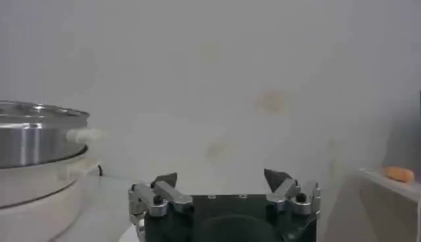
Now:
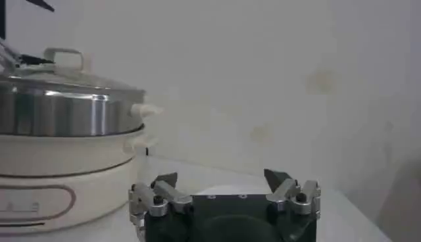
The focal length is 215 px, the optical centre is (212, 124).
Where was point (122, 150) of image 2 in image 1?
[56, 178]
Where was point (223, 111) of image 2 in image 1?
[179, 131]
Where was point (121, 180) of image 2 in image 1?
[57, 208]
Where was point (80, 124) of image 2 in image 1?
[8, 155]
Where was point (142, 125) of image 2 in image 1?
[84, 149]
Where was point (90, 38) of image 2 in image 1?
[43, 55]
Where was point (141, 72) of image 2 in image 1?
[98, 91]
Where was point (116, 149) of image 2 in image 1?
[51, 177]
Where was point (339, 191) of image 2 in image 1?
hidden
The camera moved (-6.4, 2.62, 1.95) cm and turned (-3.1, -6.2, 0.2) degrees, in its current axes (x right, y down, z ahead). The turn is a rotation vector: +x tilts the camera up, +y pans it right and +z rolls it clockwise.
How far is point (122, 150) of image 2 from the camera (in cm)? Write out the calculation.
Match in image 1: (56, 178)
Lens distortion: small
Without the rotation = (56, 178) rotated by (3.1, 6.2, -0.2) degrees = (91, 163)
Shift in x = 91 - 122 = -31 px
Pixels from centre = 91 - 212 = -121 px
Depth = (focal length · move right - pixels from centre · move ahead) / shift = (215 · (-6.4) - (-121) · 1.95) / (-31) = (-1376 - (-235.95)) / (-31) = -1140.05 / (-31) = 36.8 cm
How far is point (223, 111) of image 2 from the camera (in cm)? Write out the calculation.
Match in image 1: (179, 131)
Lens distortion: small
Without the rotation = (179, 131) rotated by (3.1, 6.2, -0.2) degrees = (203, 119)
Shift in x = 203 - 223 = -20 px
Pixels from centre = 203 - 212 = -9 px
Depth = (focal length · move right - pixels from centre · move ahead) / shift = (215 · (-6.4) - (-9) · 1.95) / (-20) = (-1376 - (-17.55)) / (-20) = -1358.45 / (-20) = 67.9 cm
